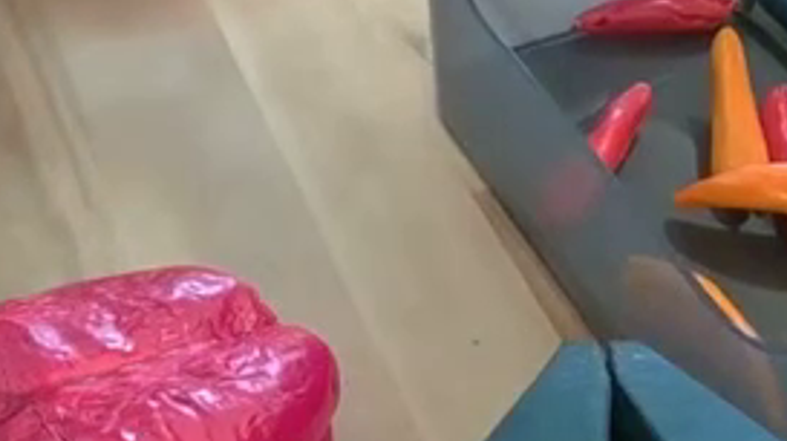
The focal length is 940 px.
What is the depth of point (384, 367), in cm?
23.0
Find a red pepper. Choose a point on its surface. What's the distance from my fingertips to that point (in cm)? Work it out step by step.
Where the fingertips would meet: pixel (623, 387), depth ≈ 10.9 cm
Red pepper: pixel (676, 7), depth ≈ 31.3 cm
Forward = object depth − fingertip depth = 31.3 − 10.9 = 20.4 cm
Right of the fingertips ≈ 3.7 cm
Down from the fingertips ≈ -9.1 cm
Distance = √(forward² + right² + down²) = √(20.4² + 3.7² + (-9.1)²) = 22.6 cm
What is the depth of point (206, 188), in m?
0.257
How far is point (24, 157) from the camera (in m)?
0.254
